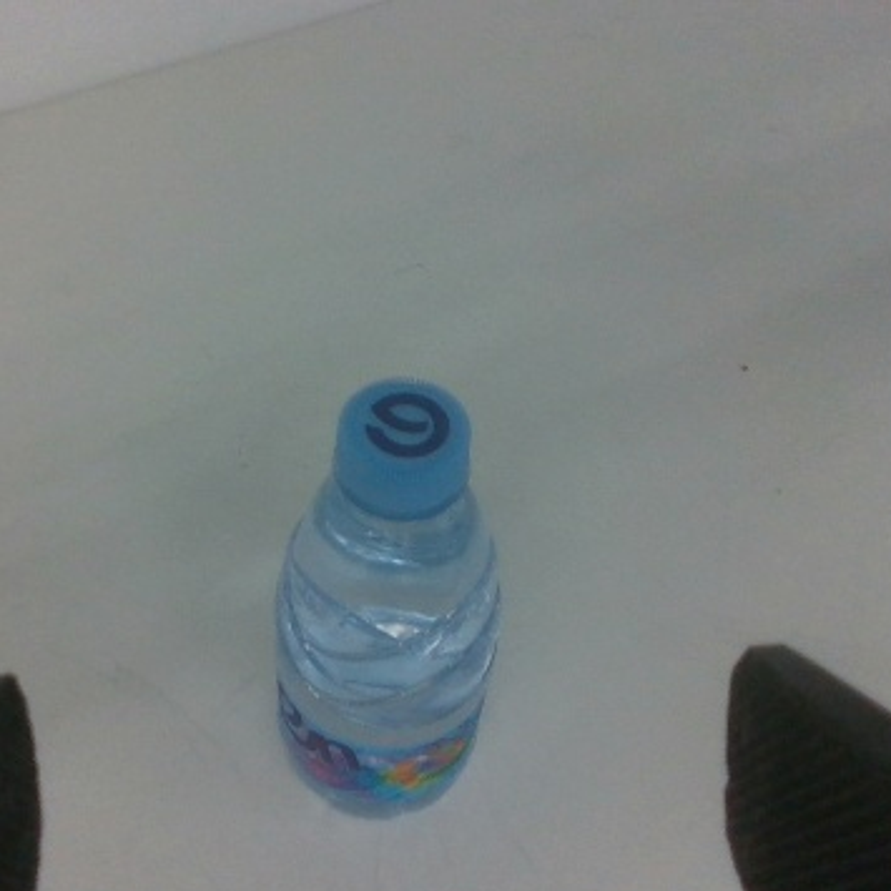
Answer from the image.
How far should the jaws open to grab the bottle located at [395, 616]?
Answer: 6.4 centimeters.
